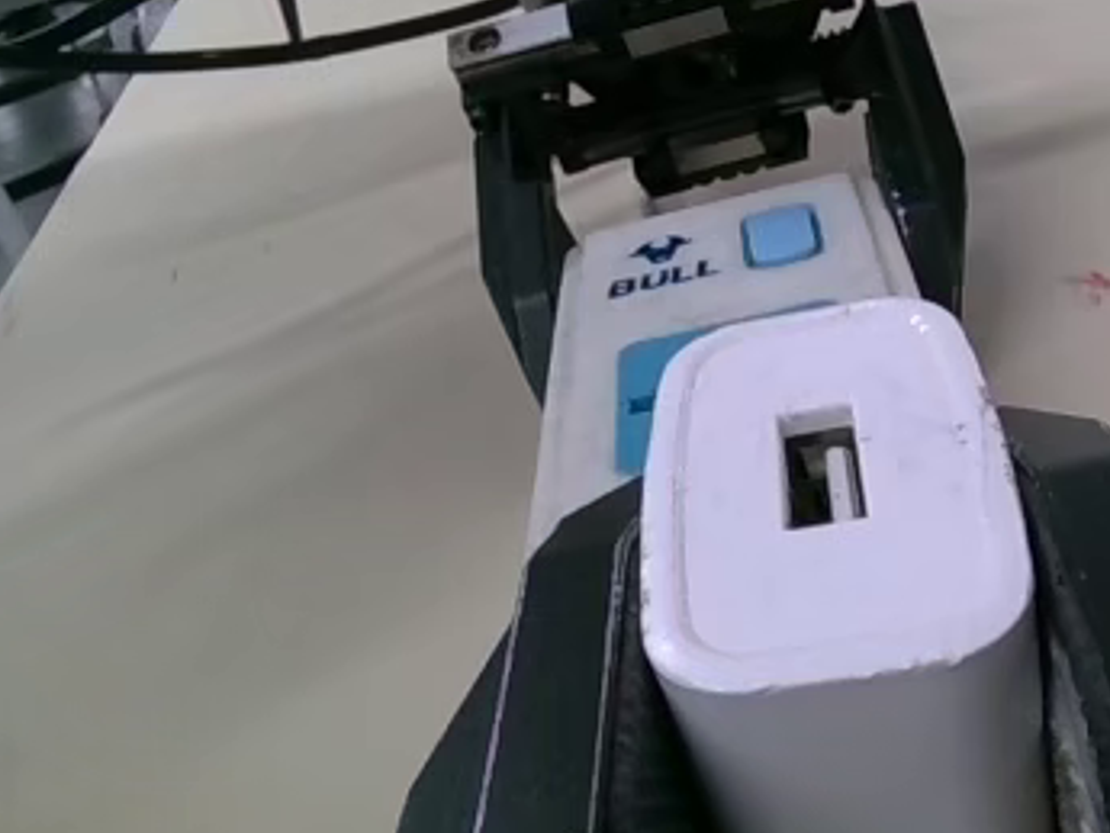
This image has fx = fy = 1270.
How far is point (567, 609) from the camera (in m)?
0.077
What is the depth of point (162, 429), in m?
0.263
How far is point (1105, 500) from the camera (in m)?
0.077
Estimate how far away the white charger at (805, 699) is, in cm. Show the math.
Real size ≈ 2.0 cm
Endpoints: (676, 715), (1037, 671)
Size in pixels = sqrt((1037 - 676)^2 + (715 - 671)^2) = 364 px
Distance = focal length * real size / size in pixels = 1270 * 2.0 / 364 = 7.0 cm
